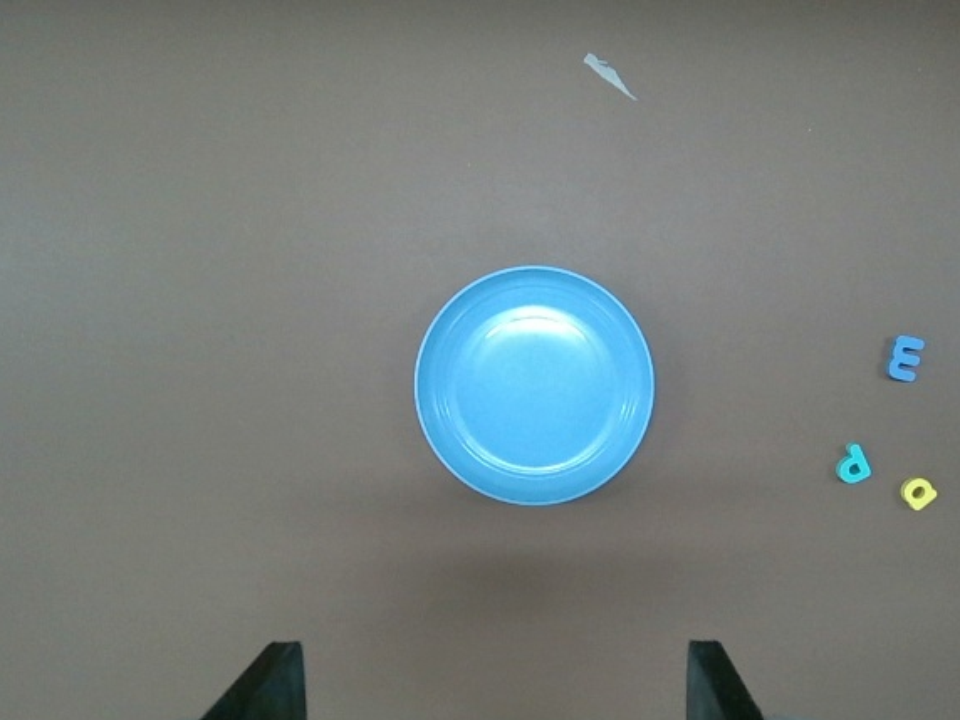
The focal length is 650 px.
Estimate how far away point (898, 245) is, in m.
0.545
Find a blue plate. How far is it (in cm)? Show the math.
Position in the image: (536, 365)
Edge pixels: (415, 386), (653, 386)
Size in the image = 653 - 415 = 238 px
True size ≈ 19.6 cm
Depth = focal length · true size / size in the image = 650 · 19.6 / 238 = 53.5 cm
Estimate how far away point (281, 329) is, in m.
0.554
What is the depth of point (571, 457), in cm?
55.6
